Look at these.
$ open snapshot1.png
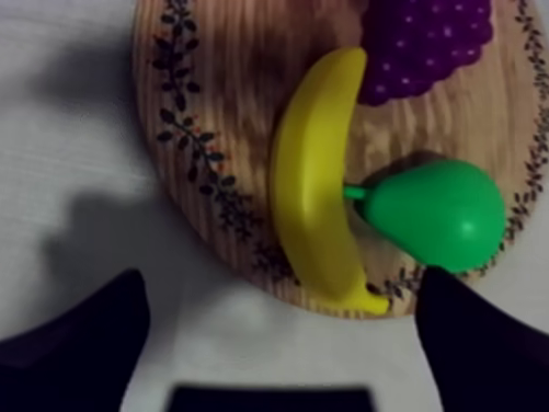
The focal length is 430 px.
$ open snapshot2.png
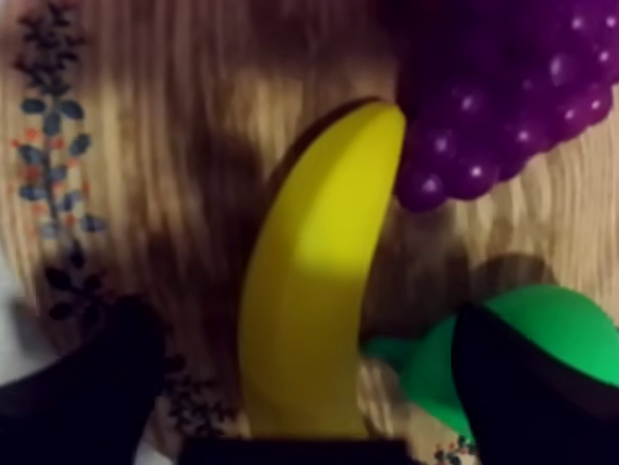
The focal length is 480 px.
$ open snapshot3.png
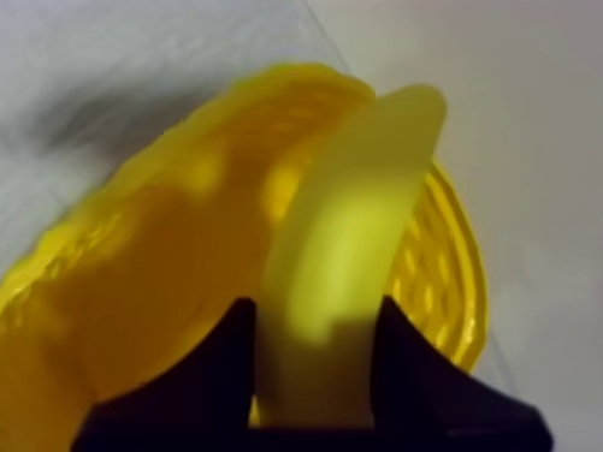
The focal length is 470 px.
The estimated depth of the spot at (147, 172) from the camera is 23.1 centimeters.
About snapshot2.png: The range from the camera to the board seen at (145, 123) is 12.7 centimeters.
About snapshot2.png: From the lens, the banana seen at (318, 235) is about 11.6 centimeters away.
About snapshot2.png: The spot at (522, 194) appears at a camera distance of 16.8 centimeters.
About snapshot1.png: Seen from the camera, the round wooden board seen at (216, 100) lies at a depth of 20.4 centimeters.
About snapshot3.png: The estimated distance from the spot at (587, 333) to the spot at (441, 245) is 15.7 centimeters.
